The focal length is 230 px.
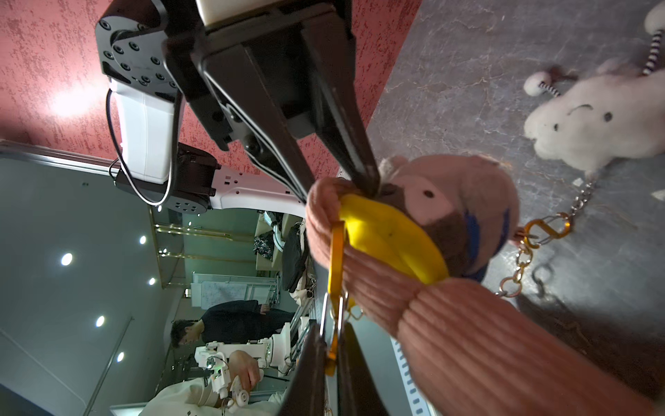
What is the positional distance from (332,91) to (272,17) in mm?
47

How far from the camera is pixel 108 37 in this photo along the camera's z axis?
170 mm

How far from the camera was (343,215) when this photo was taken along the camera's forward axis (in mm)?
95

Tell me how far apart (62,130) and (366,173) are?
89.7cm

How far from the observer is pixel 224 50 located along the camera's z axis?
0.103 meters

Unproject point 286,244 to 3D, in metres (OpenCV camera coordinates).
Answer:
(-0.185, 0.168, 1.039)

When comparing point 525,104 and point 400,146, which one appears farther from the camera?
point 400,146

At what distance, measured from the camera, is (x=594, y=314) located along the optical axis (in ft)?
0.632

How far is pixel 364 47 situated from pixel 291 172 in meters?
0.619

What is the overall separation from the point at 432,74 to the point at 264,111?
0.435 metres

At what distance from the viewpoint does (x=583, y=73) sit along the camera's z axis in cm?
22.2

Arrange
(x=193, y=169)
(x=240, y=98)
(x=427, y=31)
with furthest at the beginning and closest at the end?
(x=427, y=31), (x=193, y=169), (x=240, y=98)

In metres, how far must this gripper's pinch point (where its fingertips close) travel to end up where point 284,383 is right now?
1.413

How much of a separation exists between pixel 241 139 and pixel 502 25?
378 millimetres

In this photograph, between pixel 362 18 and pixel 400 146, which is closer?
pixel 400 146

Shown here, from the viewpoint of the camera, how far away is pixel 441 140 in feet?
1.259

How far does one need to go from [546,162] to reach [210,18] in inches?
12.32

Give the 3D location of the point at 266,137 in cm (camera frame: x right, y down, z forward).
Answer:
(-2.6, -2.6, 9.9)

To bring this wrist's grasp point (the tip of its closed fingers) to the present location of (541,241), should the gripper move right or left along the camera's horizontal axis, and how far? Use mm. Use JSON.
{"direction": "right", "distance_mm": 213}

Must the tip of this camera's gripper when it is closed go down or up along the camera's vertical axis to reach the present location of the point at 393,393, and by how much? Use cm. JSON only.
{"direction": "down", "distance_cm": 25.1}

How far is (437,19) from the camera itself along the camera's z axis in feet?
1.430

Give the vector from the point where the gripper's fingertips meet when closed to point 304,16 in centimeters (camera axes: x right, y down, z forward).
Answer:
(-1.2, -13.6, 1.8)

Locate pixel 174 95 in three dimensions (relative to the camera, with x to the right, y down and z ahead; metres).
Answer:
(-0.140, -0.091, 0.212)

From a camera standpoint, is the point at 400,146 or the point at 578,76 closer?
the point at 578,76

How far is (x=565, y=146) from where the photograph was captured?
19.7 centimetres

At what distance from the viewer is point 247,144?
0.454ft

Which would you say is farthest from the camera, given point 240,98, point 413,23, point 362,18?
point 362,18
